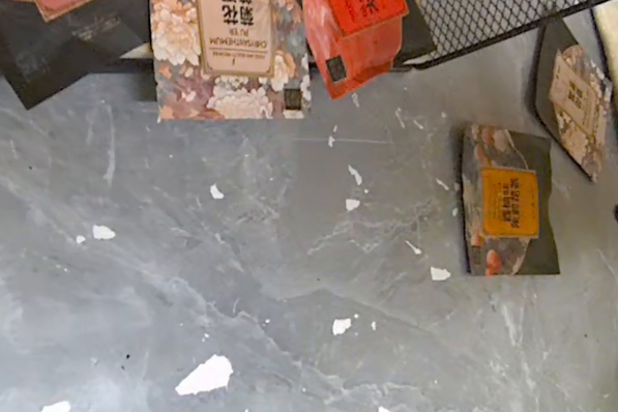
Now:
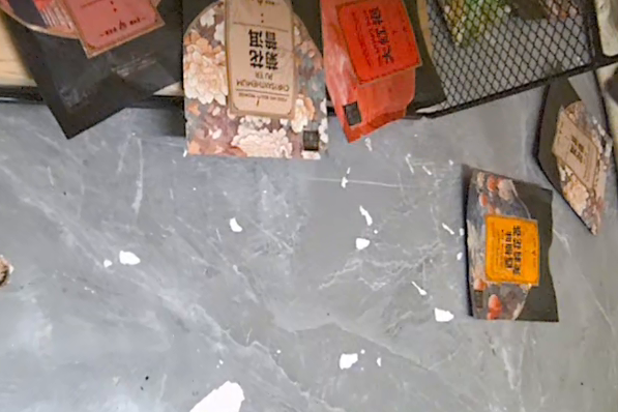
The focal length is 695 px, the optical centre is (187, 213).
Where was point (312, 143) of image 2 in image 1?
[294, 101]
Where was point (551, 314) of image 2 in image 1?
[552, 266]
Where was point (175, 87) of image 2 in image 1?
[143, 49]
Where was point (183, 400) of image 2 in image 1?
[168, 377]
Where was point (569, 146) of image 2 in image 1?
[567, 92]
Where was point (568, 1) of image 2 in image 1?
out of view
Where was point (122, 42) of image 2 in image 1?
[82, 3]
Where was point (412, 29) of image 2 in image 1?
out of view
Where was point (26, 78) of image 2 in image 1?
out of view
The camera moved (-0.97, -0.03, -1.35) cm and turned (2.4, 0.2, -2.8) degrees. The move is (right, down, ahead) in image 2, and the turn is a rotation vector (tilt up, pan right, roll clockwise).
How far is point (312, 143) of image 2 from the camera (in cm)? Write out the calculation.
Same point in image 1: (294, 101)
Lens distortion: small, but non-square pixels can throw off triangulation
Depth ≈ 30.2 cm
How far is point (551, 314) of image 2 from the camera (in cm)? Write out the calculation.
Same point in image 1: (552, 266)
Lens distortion: small, but non-square pixels can throw off triangulation
Depth ≈ 43.6 cm
